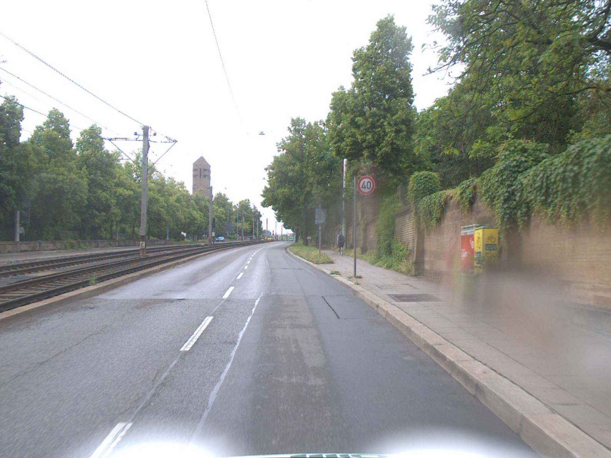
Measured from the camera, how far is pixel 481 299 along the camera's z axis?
12.4 meters

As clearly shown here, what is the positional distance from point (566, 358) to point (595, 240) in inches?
108

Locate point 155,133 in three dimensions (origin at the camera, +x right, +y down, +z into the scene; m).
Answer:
(-9.47, -5.78, 39.02)

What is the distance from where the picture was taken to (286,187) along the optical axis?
3095 inches

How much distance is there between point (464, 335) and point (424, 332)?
55 centimetres

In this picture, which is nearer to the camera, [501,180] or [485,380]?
[485,380]

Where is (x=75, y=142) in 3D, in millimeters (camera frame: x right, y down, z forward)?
(-25730, -9200, 69034)

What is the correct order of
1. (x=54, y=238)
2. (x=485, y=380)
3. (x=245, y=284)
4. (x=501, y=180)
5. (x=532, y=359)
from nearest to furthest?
(x=485, y=380) → (x=532, y=359) → (x=501, y=180) → (x=245, y=284) → (x=54, y=238)

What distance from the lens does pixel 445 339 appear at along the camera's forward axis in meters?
7.88

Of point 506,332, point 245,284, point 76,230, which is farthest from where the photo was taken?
point 76,230

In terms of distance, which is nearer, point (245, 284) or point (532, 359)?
point (532, 359)

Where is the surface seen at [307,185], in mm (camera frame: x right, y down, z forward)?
(204, -5192, 77653)

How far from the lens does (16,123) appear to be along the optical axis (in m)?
45.6

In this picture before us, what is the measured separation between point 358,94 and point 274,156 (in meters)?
35.6

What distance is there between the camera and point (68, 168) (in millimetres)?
58264

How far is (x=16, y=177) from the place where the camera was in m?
44.5

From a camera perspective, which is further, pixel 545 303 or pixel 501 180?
pixel 501 180

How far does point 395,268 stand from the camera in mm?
23648

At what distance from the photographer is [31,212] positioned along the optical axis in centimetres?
5779

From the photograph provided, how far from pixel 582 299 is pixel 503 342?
6.97 ft

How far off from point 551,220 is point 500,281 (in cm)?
214

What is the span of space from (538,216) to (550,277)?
1.06 metres

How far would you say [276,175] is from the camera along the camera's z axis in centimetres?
7835
